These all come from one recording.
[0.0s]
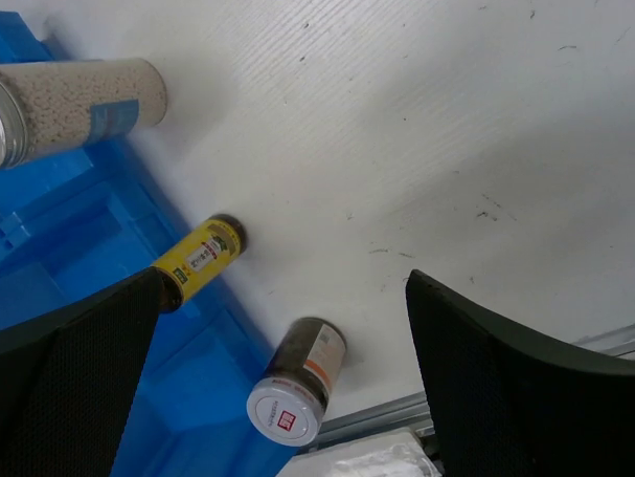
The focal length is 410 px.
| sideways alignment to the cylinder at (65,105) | left: 143 mm |
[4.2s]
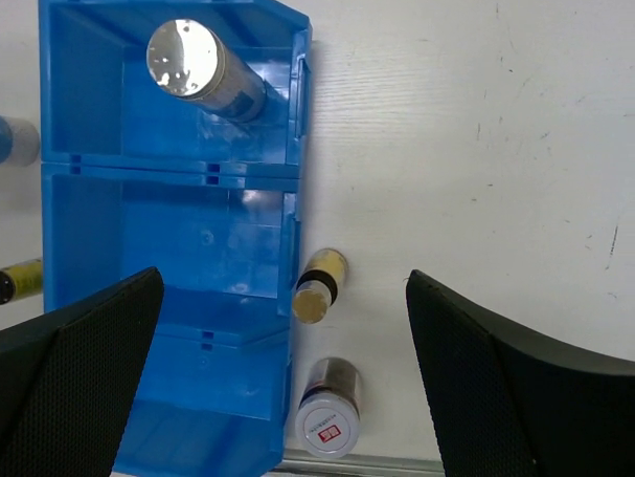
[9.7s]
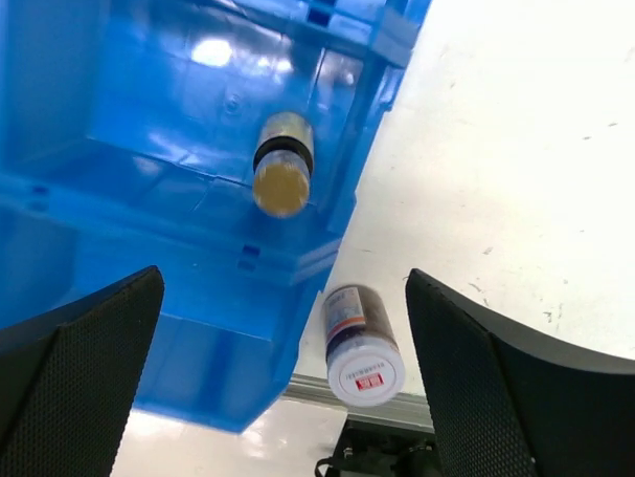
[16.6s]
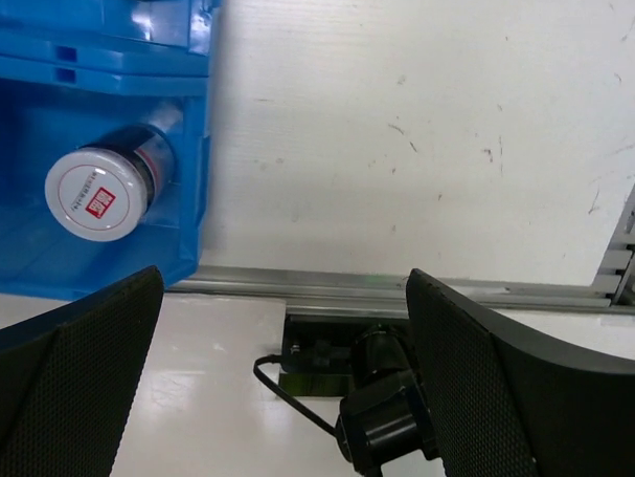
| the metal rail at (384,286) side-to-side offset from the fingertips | right: 90 mm |
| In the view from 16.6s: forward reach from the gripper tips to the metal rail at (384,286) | 137 mm |
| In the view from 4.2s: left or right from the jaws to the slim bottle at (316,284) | right |
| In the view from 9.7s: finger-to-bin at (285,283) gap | 122 mm |
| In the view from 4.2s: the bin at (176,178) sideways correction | left: 105 mm |
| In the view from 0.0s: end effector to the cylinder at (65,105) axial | 141 mm |
